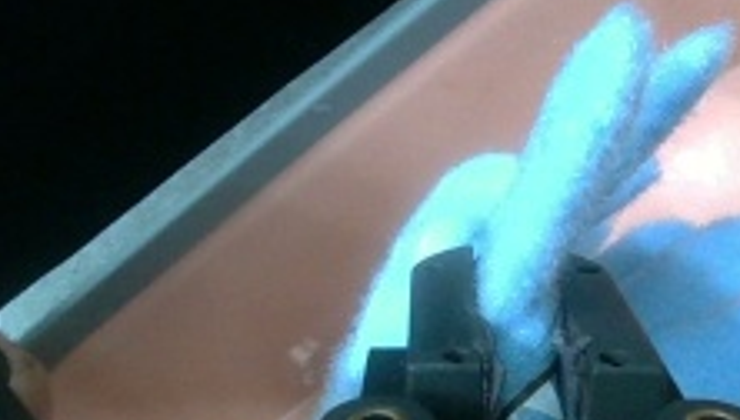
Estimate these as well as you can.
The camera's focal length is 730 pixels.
Prompt: Need the closer of the point at column 711, row 218 and the point at column 505, row 368 to the camera.
Response: the point at column 505, row 368

Prompt: What depth does the camera see the point at column 591, row 118 at, in centimeters?
Response: approximately 8.1 centimetres

Prompt: What is the depth value of the point at column 311, row 225, in centimeters?
Response: approximately 20.7 centimetres

Prompt: Work out whether the point at column 618, row 1 or the point at column 535, row 281 is the more distant one.
Response: the point at column 618, row 1

Prompt: Is the separation between the point at column 511, row 225 and the camera under 5 centimetres?
Response: no

